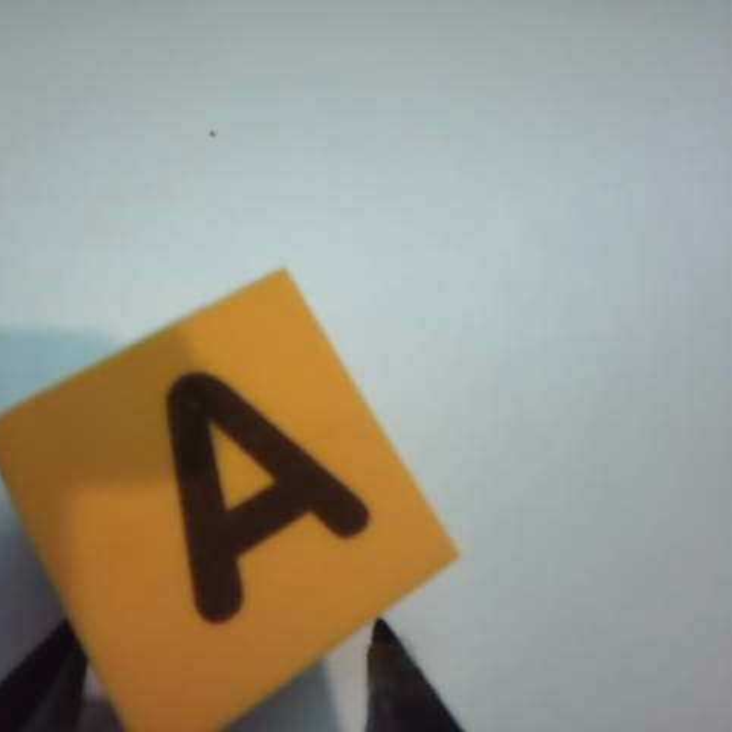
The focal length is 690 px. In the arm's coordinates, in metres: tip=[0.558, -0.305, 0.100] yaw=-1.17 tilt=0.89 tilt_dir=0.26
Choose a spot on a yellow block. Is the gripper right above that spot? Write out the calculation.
Yellow block: pixel (215, 499)
Going straight down, the gripper lands at: (224, 645)
Gap right in the picture ≈ -0.003 m
Gap up in the picture ≈ 0.016 m
Picture right, in the arm's axes = (cos(yaw), sin(yaw)) = (cos(-1.17), sin(-1.17)) = (0.390, -0.921)
Picture up, in the arm's axes = (-sin(yaw), cos(yaw)) = (0.921, 0.390)
Move = gap right × picture right + gap up × picture up = -0.003 × (0.390, -0.921) + 0.016 × (0.921, 0.390) = (0.014, 0.009) m
New position = tip + move = (0.558, -0.305) + (0.014, 0.009) = (0.572, -0.296) m
Distance to move = √(0.014² + 0.009²) = 0.017 m
Lined up (within 0.02 m)? 0.017 < 0.02, so yes
